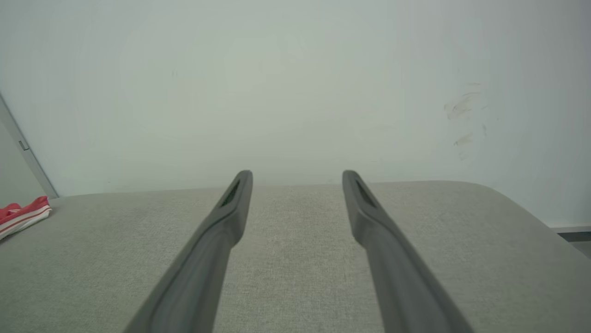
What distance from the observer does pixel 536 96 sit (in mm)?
531

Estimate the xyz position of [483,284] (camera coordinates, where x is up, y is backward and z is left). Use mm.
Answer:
(-132, -237, -208)

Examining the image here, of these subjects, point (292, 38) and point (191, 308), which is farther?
point (292, 38)

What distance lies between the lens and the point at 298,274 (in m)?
0.27

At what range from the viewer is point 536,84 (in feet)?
1.71

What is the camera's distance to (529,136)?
56.8cm

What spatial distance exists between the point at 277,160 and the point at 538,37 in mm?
707

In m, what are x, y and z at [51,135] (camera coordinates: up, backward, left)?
(0.097, -0.711, 0.816)

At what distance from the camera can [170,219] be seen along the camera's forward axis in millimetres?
397

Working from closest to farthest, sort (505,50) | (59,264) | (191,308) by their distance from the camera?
1. (191,308)
2. (59,264)
3. (505,50)

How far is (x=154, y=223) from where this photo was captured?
0.39 meters

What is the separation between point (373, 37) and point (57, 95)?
0.93 meters

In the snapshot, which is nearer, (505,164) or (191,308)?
(191,308)

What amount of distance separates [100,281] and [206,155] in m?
0.44

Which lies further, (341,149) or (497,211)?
(341,149)

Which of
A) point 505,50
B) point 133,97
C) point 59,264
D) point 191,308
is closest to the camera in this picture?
point 191,308

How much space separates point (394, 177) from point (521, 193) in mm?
384

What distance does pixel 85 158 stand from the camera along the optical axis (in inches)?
28.86

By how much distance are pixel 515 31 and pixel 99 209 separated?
100.6 cm

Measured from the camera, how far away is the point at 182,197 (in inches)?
18.85

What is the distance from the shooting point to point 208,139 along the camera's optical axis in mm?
661

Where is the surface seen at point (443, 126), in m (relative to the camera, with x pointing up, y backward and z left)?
(0.099, -0.583, -0.392)

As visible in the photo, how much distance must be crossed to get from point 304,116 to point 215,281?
1.860 feet
